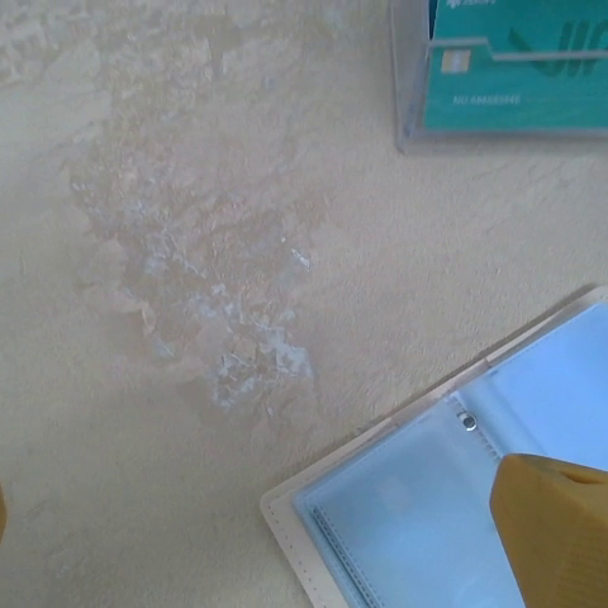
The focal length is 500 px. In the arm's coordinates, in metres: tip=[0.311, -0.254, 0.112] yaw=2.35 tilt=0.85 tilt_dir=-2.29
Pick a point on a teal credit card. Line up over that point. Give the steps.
Teal credit card: at (517, 63)
Where the gripper would land: (263, 491)
Offset right in the image ≈ 0.109 m
Offset up in the image ≈ 0.163 m
Image right, in the arm's axes = (cos(yaw), sin(yaw)) = (cos(2.35), sin(2.35)) = (-0.703, 0.711)
Image up, in the arm's axes = (-sin(yaw), cos(yaw)) = (-0.711, -0.703)
Move = offset right × image right + offset up × image up = 0.109 × (-0.703, 0.711) + 0.163 × (-0.711, -0.703) = (-0.193, -0.037) m
New position = tip + move = (0.311, -0.254) + (-0.193, -0.037) = (0.118, -0.291) m
Distance to move = √((-0.193)² + (-0.037)²) = 0.197 m
Lined up already (within 0.02 m)? 0.197 ≥ 0.02, so no
